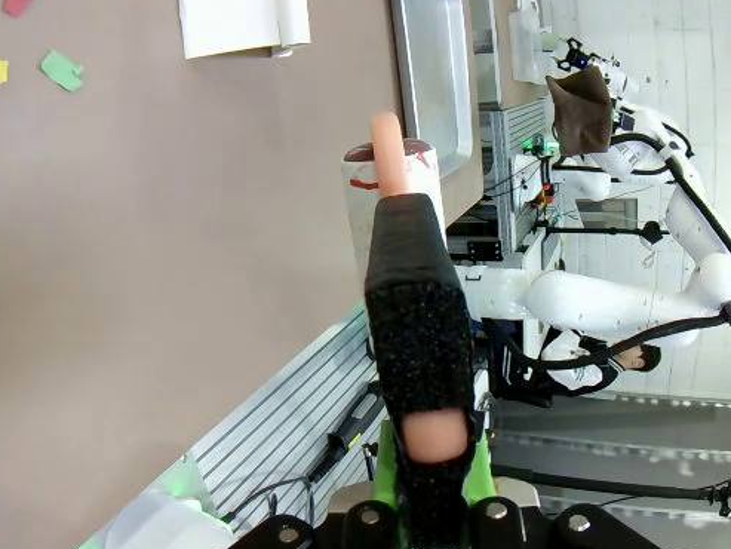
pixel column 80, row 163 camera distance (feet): 1.2
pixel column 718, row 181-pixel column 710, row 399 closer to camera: pixel column 718, row 181
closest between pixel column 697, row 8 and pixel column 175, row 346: pixel column 175, row 346
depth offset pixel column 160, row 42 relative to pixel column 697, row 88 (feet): -8.5
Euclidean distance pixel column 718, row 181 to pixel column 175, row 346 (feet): 12.5
